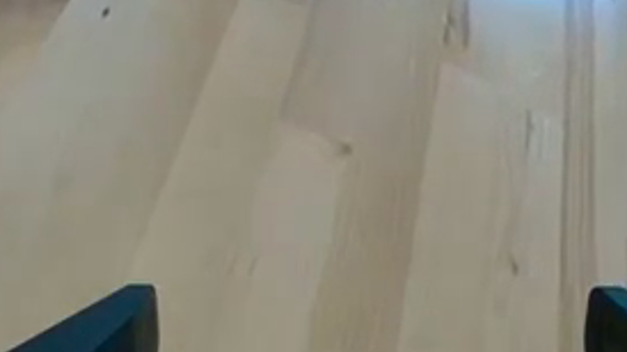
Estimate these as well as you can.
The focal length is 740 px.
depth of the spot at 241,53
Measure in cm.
45.7 cm.
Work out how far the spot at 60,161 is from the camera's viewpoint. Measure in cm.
38.2 cm.
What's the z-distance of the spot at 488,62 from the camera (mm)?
521 mm.
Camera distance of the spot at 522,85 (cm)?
51.9 cm.
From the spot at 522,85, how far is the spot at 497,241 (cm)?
13.3 cm.
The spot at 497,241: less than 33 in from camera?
Yes.
